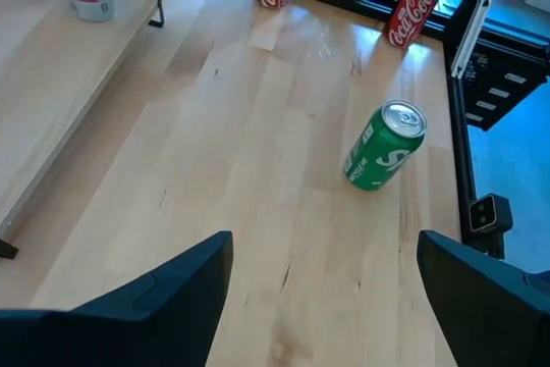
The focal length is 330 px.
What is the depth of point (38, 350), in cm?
3.7
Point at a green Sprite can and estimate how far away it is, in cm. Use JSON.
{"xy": [391, 139], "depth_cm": 36.3}
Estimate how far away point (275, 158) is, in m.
0.46
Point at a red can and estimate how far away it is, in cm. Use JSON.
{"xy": [395, 29], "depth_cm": 62.1}
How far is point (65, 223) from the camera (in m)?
0.36
